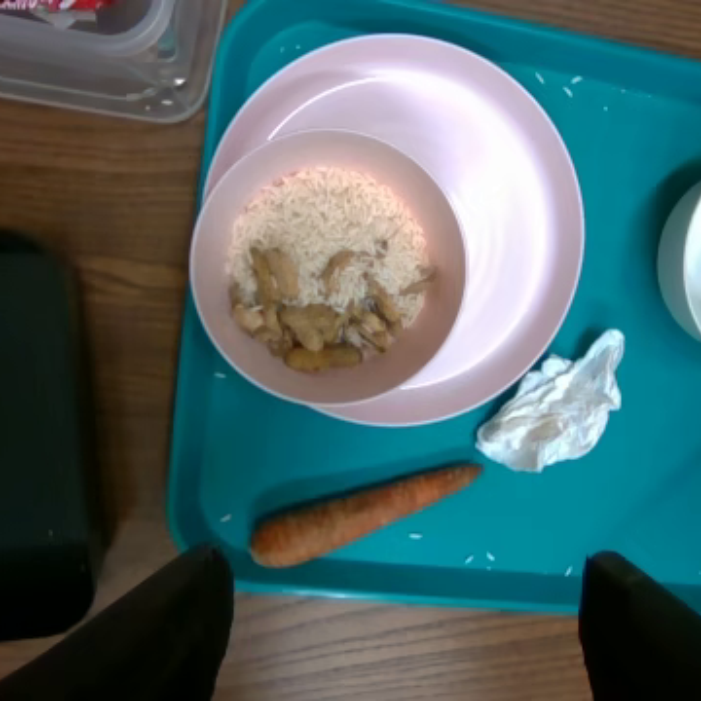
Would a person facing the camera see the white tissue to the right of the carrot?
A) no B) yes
A
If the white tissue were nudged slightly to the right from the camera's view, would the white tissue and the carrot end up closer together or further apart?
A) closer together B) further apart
B
